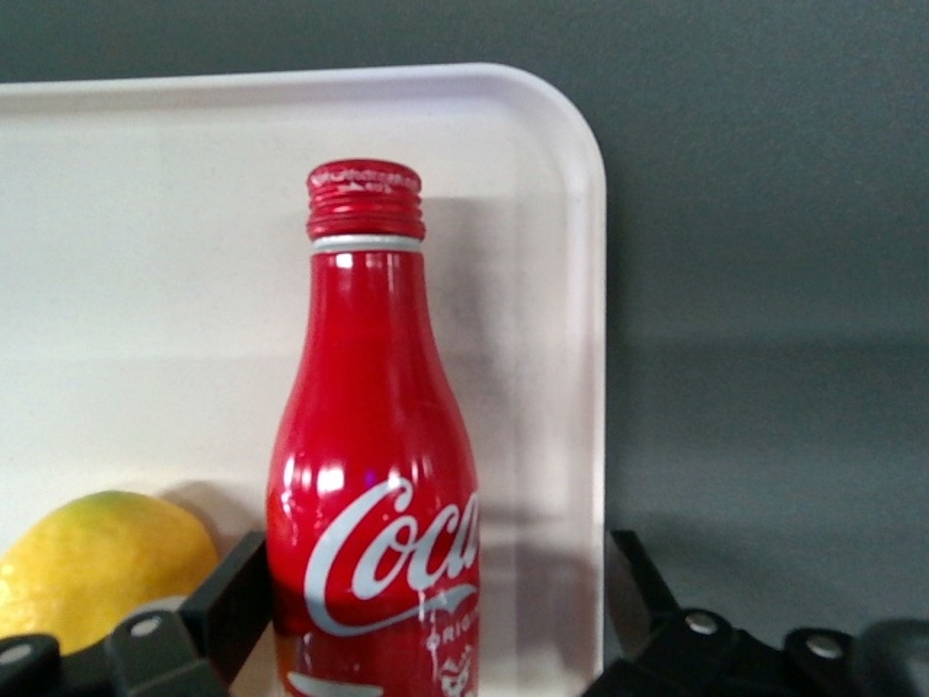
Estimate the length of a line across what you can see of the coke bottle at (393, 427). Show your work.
Physical size: about 4.3 cm
Opposite edges: (279, 427), (465, 427)
Apparent size = 465 - 279 = 186 px
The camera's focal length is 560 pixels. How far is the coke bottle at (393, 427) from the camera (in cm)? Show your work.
Distance = focal length * physical size / apparent size = 560 * 4.3 / 186 = 12.9 cm
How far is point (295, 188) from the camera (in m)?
0.17
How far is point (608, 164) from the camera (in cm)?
16.7
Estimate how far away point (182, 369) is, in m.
0.17
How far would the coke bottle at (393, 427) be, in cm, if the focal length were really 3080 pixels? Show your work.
Distance = focal length * physical size / apparent size = 3080 * 4.3 / 186 = 71.2 cm
